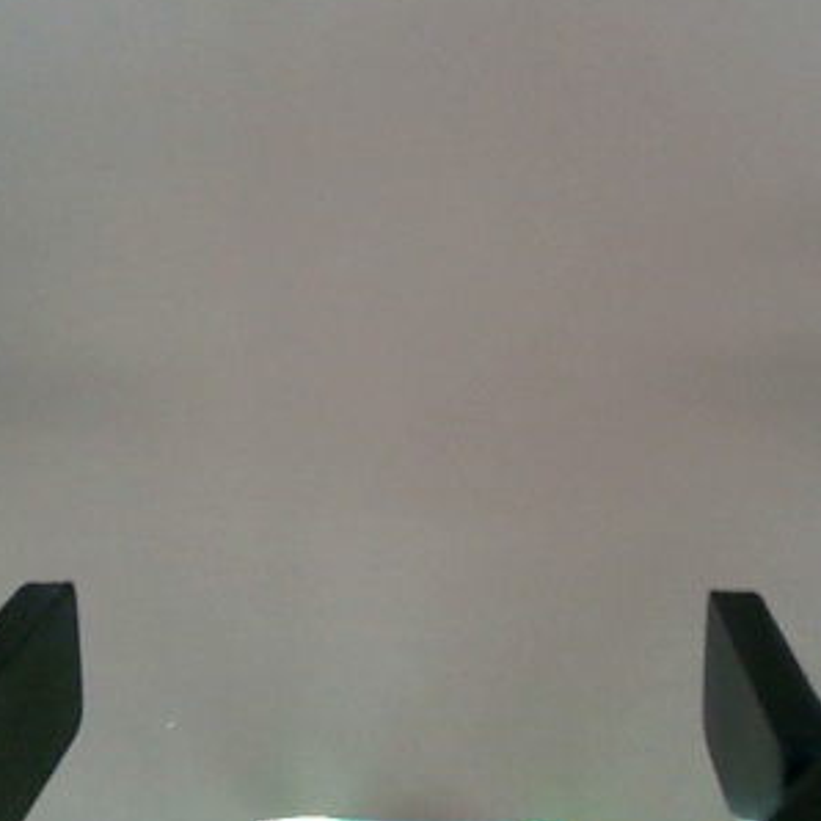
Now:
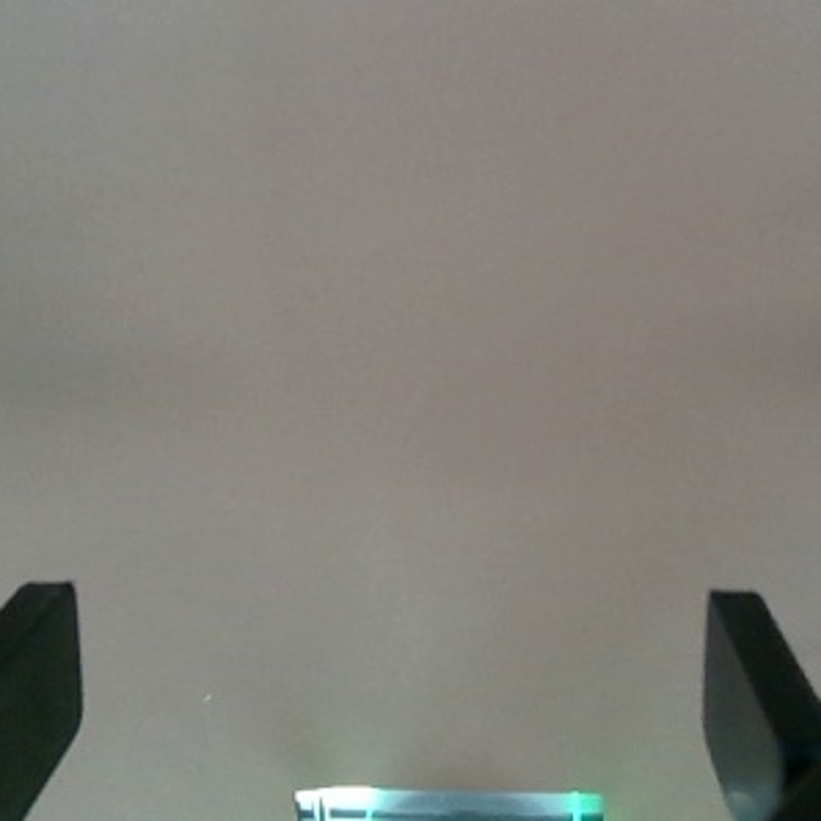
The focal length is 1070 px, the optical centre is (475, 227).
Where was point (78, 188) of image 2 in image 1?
[58, 207]
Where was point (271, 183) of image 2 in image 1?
[253, 206]
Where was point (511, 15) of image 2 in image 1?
[497, 48]
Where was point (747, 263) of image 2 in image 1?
[722, 297]
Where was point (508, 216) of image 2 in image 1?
[488, 245]
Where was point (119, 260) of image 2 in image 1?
[97, 280]
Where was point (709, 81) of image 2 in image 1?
[689, 119]
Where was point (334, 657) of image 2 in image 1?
[300, 684]
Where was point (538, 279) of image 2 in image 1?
[516, 309]
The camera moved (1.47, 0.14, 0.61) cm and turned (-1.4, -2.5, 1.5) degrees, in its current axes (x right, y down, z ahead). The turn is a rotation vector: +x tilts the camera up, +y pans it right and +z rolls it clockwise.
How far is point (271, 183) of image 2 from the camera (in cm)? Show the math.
Same point in image 1: (253, 206)
Lens distortion: small
Without the rotation = (253, 206) rotated by (1.4, 2.5, -1.5) degrees = (300, 185)
Shift in x = 300 - 271 = 29 px
Pixels from centre = 300 - 475 = -175 px
Depth = (focal length * move right - pixels from centre * move ahead) / shift = (1070 * 1.47 - (-175) * 0.61) / 29 = (1572.9 - (-106.75)) / 29 = 1679.65 / 29 = 57.9 cm
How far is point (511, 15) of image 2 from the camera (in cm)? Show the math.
Same point in image 1: (497, 48)
Lens distortion: small
Without the rotation = (497, 48) rotated by (1.4, 2.5, -1.5) degrees = (539, 20)
Shift in x = 539 - 511 = 28 px
Pixels from centre = 539 - 475 = 64 px
Depth = (focal length * move right - pixels from centre * move ahead) / shift = (1070 * 1.47 - 64 * 0.61) / 28 = (1572.9 - 39.04) / 28 = 1533.86 / 28 = 54.8 cm
